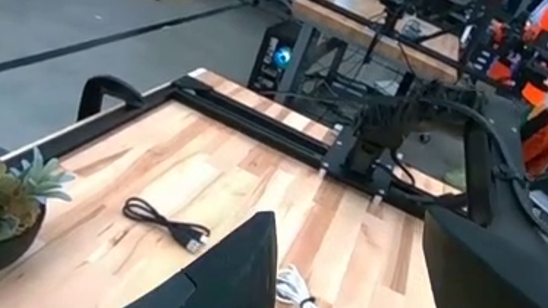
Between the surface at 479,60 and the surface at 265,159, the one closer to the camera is the surface at 265,159.
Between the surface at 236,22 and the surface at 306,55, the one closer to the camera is the surface at 306,55.
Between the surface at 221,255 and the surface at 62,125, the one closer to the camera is the surface at 221,255.
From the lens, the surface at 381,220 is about 0.77 metres away.
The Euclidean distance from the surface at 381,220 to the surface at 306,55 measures 1.58 metres.
